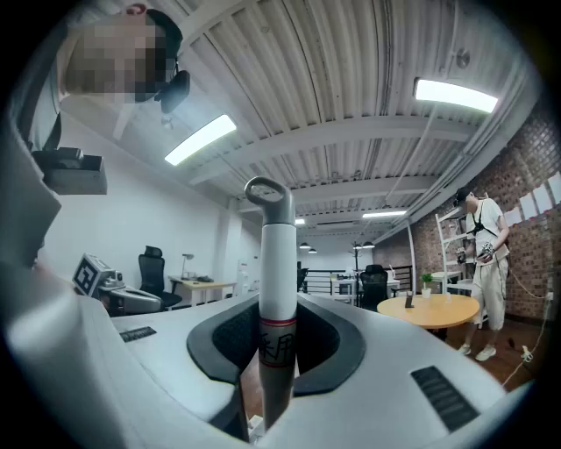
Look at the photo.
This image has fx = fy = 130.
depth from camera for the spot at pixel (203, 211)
The depth of the spot at pixel (203, 211) is 12.3 ft.
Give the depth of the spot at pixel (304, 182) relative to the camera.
The spot at pixel (304, 182) has a depth from the camera of 12.1 ft.
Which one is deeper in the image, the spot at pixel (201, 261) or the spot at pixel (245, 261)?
Comparing the spot at pixel (201, 261) and the spot at pixel (245, 261), the more distant object is the spot at pixel (245, 261).
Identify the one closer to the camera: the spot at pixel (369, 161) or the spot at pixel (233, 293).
In the comparison between the spot at pixel (369, 161) and the spot at pixel (233, 293), the closer to the camera is the spot at pixel (369, 161).
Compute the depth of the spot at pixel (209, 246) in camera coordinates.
The camera depth at the spot at pixel (209, 246) is 12.7 ft.
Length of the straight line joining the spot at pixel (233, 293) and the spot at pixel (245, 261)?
The distance from the spot at pixel (233, 293) to the spot at pixel (245, 261) is 7.5 ft.
